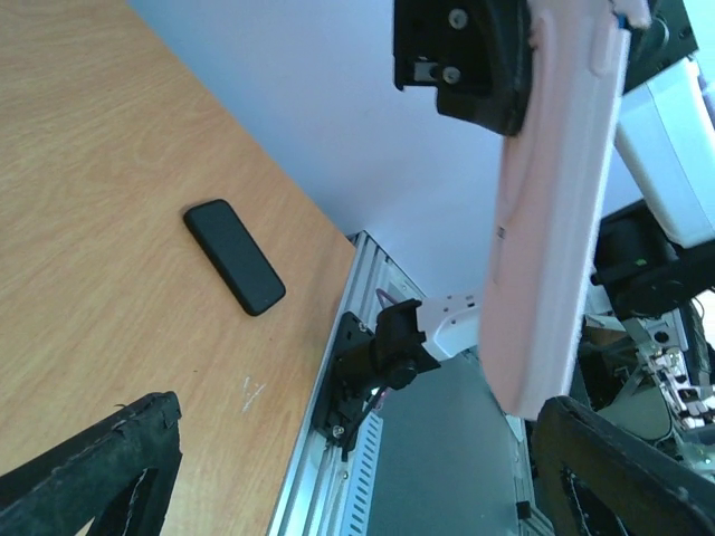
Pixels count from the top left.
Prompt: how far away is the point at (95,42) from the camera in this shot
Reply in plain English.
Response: The point at (95,42) sits 0.527 m from the camera.

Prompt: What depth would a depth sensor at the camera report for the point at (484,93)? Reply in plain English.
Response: Seen from the camera, the point at (484,93) lies at a depth of 0.167 m.

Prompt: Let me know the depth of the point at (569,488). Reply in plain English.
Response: From the viewpoint of this photo, the point at (569,488) is 0.081 m away.

